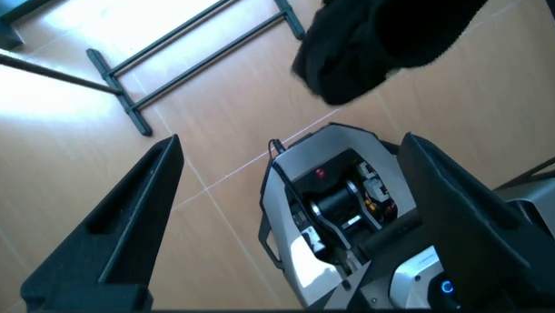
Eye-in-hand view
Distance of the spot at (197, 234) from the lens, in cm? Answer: 124.5 cm
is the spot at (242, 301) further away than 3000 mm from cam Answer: no
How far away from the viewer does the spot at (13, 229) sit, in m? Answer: 1.180 m
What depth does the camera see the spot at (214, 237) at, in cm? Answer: 125.2 cm
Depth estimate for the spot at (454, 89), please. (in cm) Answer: 127.8 cm
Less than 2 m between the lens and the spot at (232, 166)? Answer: yes
